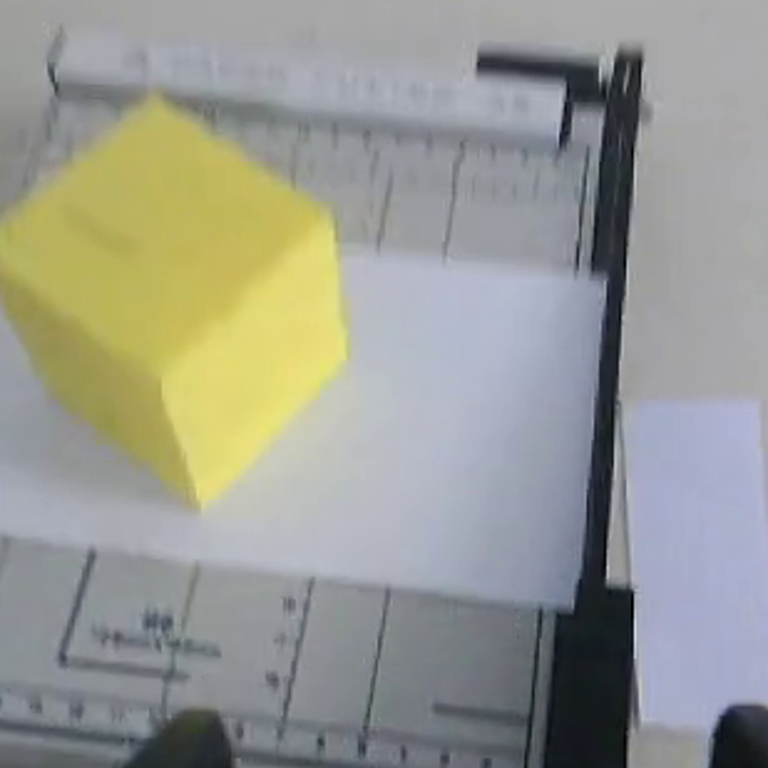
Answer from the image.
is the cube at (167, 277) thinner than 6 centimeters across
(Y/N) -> N
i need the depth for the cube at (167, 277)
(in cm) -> 28.6
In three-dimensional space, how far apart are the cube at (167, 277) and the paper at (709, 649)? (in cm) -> 18.0
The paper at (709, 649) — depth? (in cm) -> 35.0
